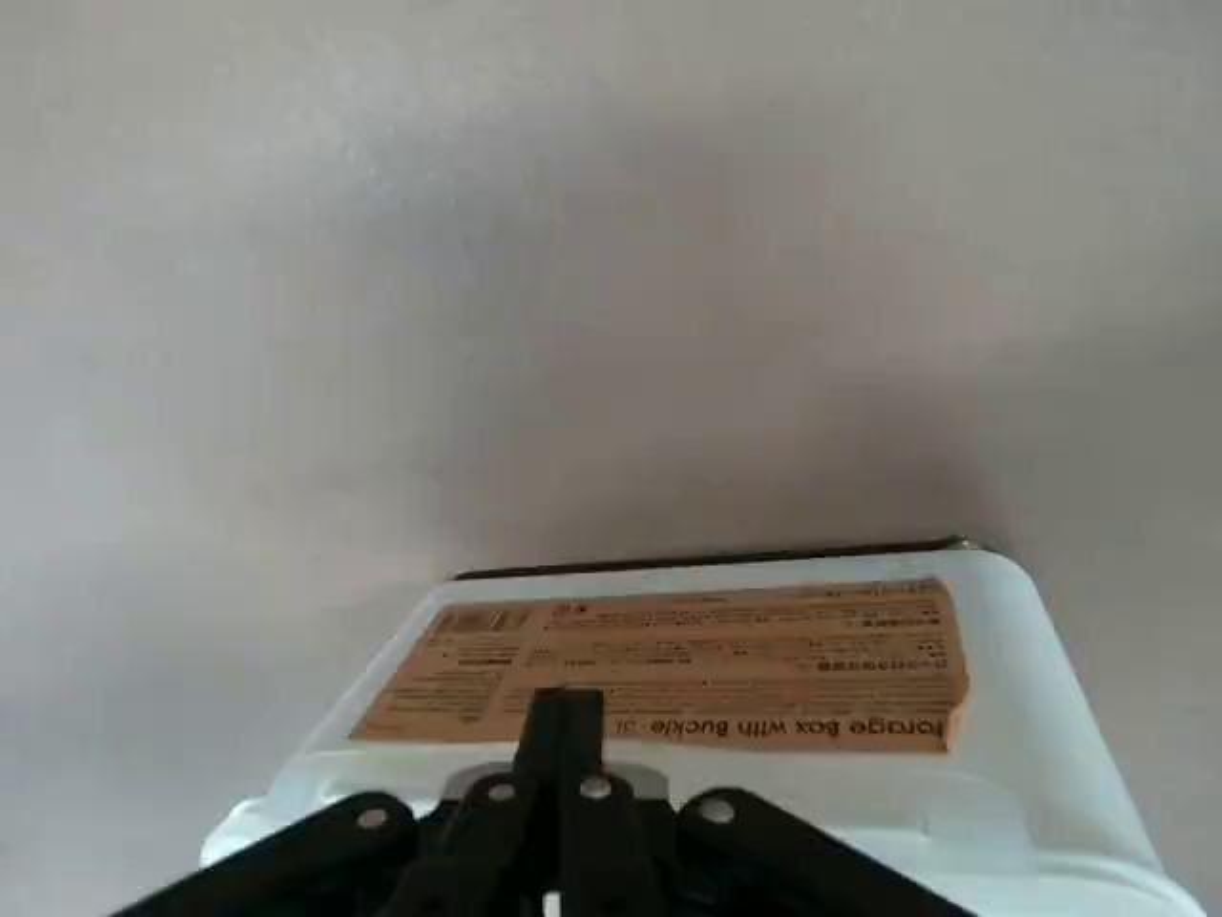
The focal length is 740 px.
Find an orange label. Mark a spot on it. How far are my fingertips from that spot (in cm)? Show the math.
Where the fingertips would meet: pixel (573, 721), depth ≈ 15.6 cm
Orange label: pixel (850, 667), depth ≈ 17.5 cm
Forward = object depth − fingertip depth = 17.5 − 15.6 = 1.9 cm
Right of the fingertips ≈ 6.5 cm
Down from the fingertips ≈ -0.6 cm
Distance = √(forward² + right² + down²) = √(1.9² + 6.5² + (-0.6)²) = 6.8 cm
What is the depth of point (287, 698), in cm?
33.6
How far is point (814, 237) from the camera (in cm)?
18.3
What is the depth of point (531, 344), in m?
0.22
